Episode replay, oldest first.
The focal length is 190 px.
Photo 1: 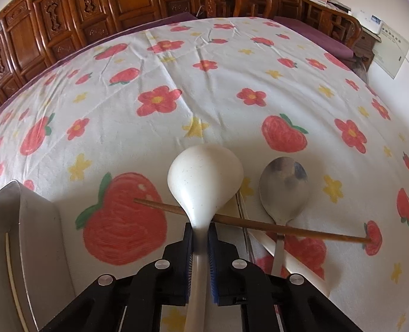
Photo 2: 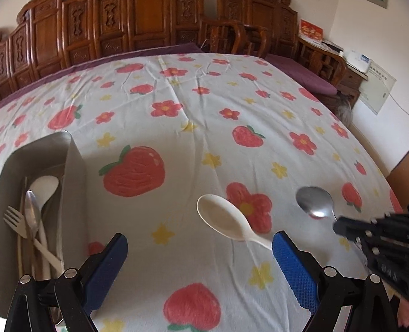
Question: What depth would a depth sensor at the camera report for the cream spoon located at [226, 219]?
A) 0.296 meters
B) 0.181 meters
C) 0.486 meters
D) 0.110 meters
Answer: B

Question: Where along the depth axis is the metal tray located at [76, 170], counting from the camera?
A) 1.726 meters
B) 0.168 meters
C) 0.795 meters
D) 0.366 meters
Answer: B

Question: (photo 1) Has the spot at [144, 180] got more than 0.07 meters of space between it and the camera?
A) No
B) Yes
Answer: B

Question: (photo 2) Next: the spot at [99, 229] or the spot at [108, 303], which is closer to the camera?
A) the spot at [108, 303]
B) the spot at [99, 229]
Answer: A

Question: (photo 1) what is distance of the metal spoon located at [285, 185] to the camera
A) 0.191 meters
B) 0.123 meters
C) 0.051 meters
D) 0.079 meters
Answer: B

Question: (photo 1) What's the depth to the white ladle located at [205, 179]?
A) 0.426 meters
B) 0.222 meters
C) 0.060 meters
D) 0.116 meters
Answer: D

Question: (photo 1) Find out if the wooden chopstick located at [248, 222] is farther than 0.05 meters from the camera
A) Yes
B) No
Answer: A

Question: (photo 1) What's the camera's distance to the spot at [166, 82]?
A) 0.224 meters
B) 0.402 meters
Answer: A

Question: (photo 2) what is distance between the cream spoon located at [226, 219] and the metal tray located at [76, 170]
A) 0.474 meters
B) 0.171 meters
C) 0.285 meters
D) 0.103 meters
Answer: B

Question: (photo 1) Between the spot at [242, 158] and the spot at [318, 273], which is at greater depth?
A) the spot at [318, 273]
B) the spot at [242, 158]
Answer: B

